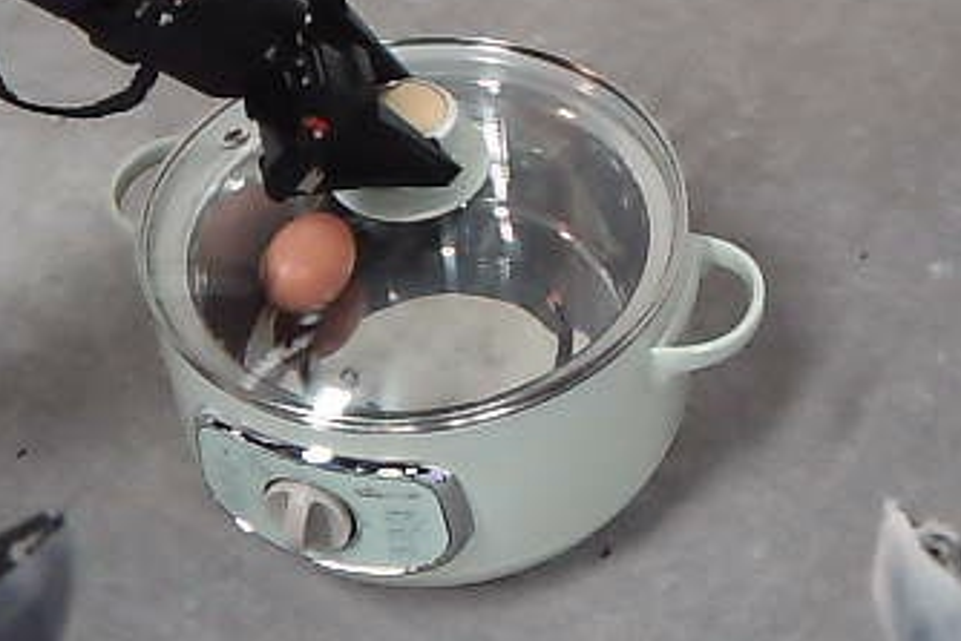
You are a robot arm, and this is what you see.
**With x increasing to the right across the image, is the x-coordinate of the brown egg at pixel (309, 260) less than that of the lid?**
yes

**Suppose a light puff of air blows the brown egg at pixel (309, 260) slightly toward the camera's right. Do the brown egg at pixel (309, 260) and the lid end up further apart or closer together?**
closer together

